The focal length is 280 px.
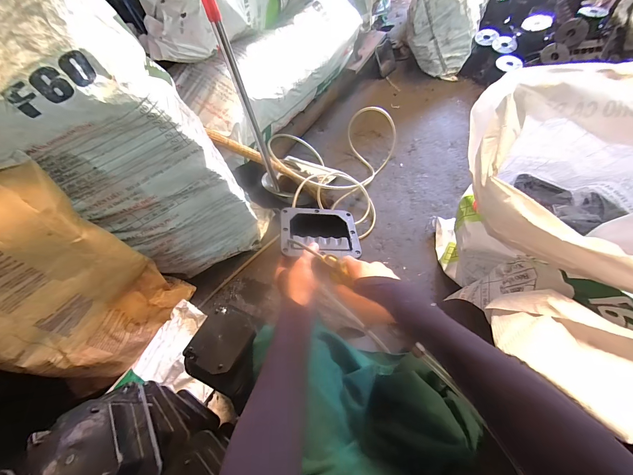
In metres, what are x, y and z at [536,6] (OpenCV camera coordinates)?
(1.463, -1.535, 1.873)

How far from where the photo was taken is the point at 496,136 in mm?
431

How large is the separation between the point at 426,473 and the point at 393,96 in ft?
5.42

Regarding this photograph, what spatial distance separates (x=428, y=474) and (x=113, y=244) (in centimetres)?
75.8

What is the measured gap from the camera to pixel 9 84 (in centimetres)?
43.6

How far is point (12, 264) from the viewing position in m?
0.53

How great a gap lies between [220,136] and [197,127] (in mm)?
198

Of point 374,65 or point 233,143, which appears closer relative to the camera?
point 233,143

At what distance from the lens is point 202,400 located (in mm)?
797

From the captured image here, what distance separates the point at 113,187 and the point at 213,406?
0.64 metres

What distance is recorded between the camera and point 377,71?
5.292 ft

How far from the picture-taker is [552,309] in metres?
0.38

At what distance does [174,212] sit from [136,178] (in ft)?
0.46

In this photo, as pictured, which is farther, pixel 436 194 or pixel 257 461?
pixel 436 194

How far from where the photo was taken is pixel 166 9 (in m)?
0.78

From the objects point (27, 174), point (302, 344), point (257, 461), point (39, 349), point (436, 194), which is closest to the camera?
point (257, 461)

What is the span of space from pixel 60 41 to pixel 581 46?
2100mm

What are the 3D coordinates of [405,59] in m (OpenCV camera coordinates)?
(0.576, -1.156, 1.830)

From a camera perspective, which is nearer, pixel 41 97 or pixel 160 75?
pixel 41 97

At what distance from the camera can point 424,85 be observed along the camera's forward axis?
5.306 feet

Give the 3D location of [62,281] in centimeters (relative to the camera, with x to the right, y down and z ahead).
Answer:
(-54.6, 9.4, 60.5)

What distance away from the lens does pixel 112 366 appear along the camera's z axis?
30.79 inches

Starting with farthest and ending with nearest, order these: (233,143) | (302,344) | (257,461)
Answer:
(233,143)
(302,344)
(257,461)
